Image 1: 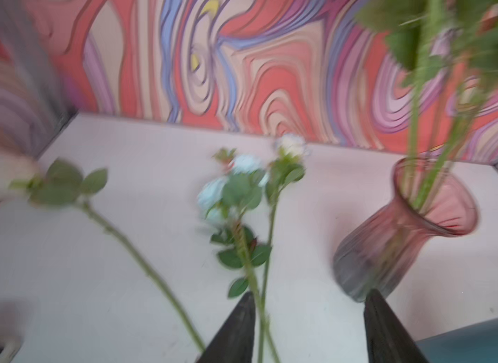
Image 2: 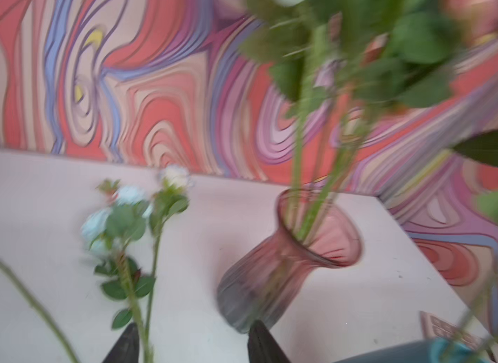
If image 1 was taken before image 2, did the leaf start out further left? no
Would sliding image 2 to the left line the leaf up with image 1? no
